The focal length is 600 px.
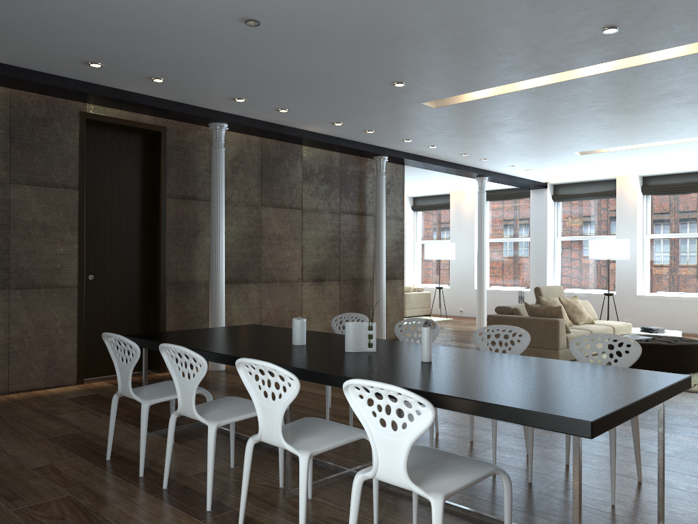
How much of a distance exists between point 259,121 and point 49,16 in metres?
3.23

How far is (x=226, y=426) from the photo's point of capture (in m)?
4.65

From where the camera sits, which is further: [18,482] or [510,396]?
[18,482]

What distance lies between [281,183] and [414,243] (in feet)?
26.7

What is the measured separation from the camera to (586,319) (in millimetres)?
8786

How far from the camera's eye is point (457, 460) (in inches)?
98.0

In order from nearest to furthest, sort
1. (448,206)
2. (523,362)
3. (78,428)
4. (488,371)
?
(488,371), (523,362), (78,428), (448,206)

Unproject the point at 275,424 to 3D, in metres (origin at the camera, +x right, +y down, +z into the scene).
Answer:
(-0.33, 0.73, 2.71)

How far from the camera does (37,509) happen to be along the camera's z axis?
3078 mm

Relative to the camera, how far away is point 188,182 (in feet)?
23.4

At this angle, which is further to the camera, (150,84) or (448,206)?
(448,206)

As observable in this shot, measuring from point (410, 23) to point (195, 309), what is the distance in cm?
429

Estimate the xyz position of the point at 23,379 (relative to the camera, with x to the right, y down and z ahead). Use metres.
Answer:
(-3.14, 1.13, 5.83)

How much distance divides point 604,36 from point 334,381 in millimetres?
3510

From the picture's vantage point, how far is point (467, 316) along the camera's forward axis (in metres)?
14.3

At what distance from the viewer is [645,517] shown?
301 cm

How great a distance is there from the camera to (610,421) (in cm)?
214

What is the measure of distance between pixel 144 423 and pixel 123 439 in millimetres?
901

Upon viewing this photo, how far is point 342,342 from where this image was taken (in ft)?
13.3

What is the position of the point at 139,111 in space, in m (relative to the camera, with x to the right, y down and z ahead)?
(-2.27, -1.63, 6.55)

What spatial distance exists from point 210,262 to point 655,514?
17.4 ft

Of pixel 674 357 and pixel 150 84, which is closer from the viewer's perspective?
pixel 150 84

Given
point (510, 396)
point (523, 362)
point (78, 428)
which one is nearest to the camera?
point (510, 396)
